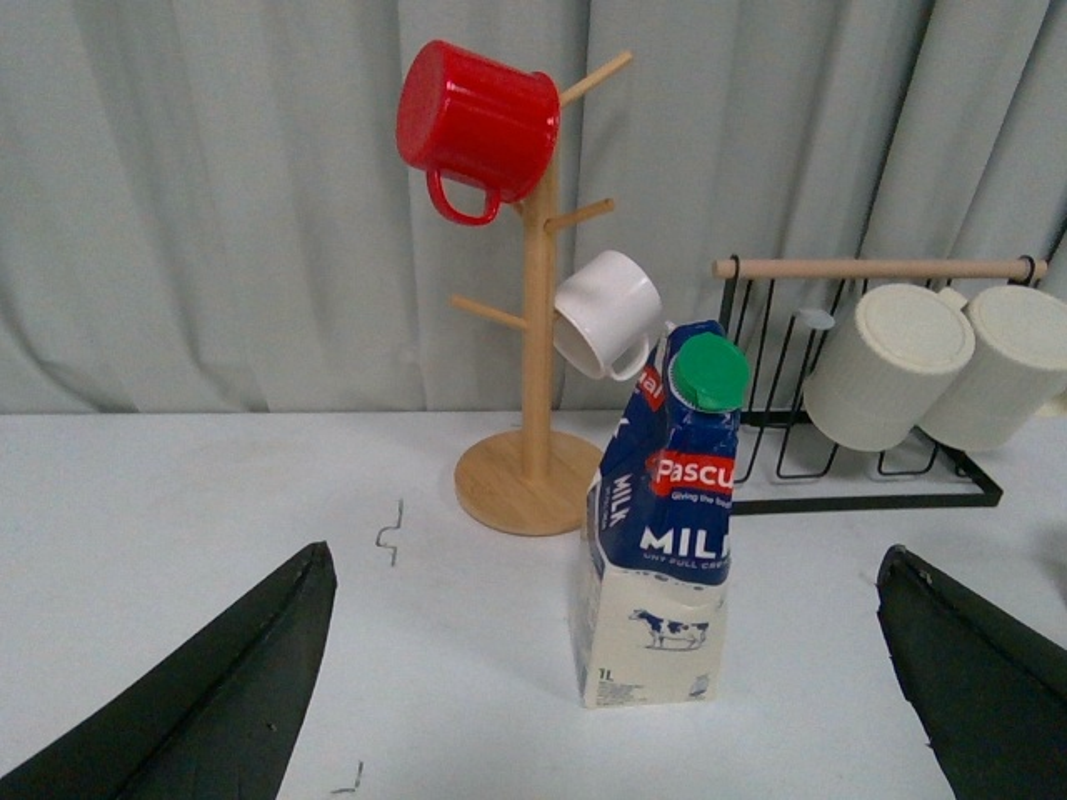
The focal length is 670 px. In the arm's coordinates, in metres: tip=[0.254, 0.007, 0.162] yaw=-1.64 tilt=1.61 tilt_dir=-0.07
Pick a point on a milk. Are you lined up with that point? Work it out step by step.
Milk: at (659, 552)
Where the gripper would land if lowered straight down: below the image
Error right in the image ≈ 0.049 m
Error up in the image ≈ 0.144 m
Image right, in the arm's axes = (cos(yaw), sin(yaw)) = (cos(-1.64), sin(-1.64)) = (-0.069, -0.998)
Image up, in the arm's axes = (-sin(yaw), cos(yaw)) = (0.998, -0.069)
Move = error right × image right + error up × image up = 0.049 × (-0.069, -0.998) + 0.144 × (0.998, -0.069) = (0.140, -0.059) m
Target = tip + move = (0.254, 0.007) + (0.140, -0.059) = (0.394, -0.052) m
Distance to move = √(0.140² + (-0.059)²) = 0.152 m
Lined up (within 0.02 m)? 0.152 ≥ 0.02, so no
